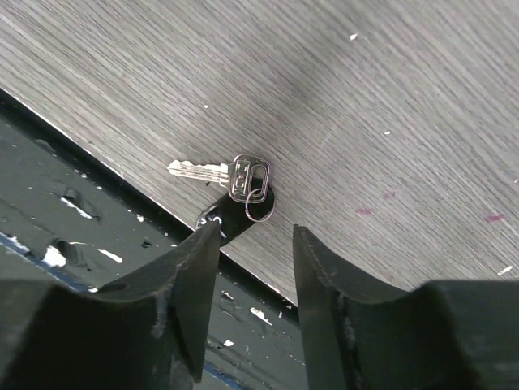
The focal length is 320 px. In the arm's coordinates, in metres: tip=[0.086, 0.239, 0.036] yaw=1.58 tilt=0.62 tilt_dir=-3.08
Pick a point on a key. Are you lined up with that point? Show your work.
Key: pixel (235, 176)
Where the gripper would land, going straight down: (256, 219)
Error right in the image ~ -0.012 m
Error up in the image ~ 0.023 m
Image right, in the arm's axes = (cos(yaw), sin(yaw)) = (cos(1.58), sin(1.58)) = (-0.009, 1.000)
Image up, in the arm's axes = (-sin(yaw), cos(yaw)) = (-1.000, -0.009)
Move = error right * image right + error up * image up = -0.012 * (-0.009, 1.000) + 0.023 * (-1.000, -0.009) = (-0.023, -0.012) m
Target = tip + move = (0.086, 0.239) + (-0.023, -0.012) = (0.063, 0.227) m
Distance to move = sqrt((-0.023)**2 + (-0.012)**2) = 0.026 m
Lined up (within 0.02 m)? 0.026 >= 0.02, so no
